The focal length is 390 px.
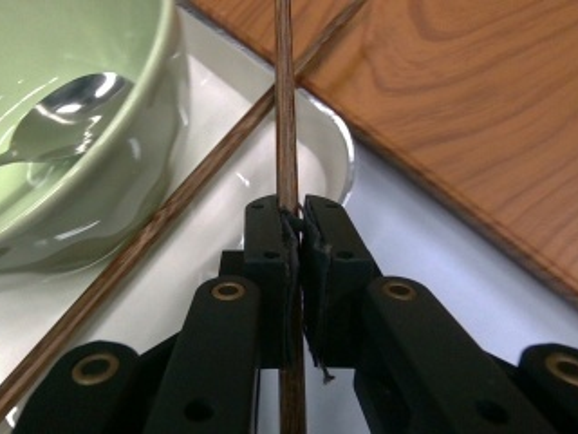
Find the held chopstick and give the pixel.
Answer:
(286, 109)

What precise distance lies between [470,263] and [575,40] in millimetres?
93

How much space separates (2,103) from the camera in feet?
0.47

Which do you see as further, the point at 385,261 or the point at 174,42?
the point at 385,261

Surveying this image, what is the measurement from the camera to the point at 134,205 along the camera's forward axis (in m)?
0.10

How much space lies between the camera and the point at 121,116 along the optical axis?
74 mm

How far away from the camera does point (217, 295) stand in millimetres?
71

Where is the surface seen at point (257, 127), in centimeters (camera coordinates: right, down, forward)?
(-1.2, -3.4, 15.0)

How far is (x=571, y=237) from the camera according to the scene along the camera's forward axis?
12.4cm

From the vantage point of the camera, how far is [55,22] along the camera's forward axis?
13.8cm

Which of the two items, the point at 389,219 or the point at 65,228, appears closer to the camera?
the point at 65,228

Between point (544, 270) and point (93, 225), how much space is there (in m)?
0.12

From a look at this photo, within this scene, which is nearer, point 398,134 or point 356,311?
point 356,311

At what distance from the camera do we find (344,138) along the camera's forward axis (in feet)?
0.41

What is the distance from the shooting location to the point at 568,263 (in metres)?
0.12

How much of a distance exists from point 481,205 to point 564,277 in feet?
0.10

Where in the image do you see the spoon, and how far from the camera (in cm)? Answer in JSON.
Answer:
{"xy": [42, 127], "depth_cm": 12.8}

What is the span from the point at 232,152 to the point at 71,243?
2.86 inches

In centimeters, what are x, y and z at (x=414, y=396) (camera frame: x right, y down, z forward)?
(1.7, 2.5, 5.6)
